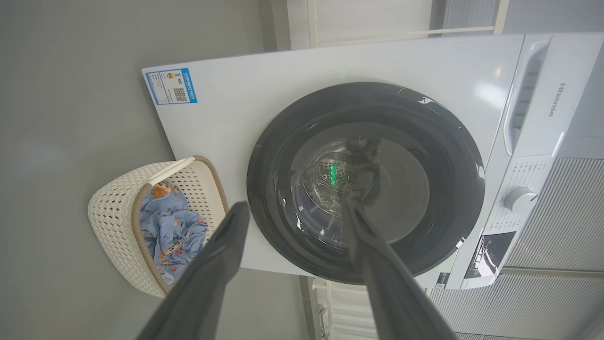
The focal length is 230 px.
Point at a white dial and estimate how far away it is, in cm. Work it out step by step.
Location: (518, 199)
Edges: (511, 211), (529, 188)
Apparent size = sqrt((529 - 511)^2 + (211 - 188)^2) = 29 px
True size: about 5.2 cm
Distance = focal length * true size / apparent size = 230 * 5.2 / 29 = 41.2 cm
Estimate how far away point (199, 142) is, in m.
0.53
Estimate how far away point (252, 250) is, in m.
0.66
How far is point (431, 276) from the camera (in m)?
0.56
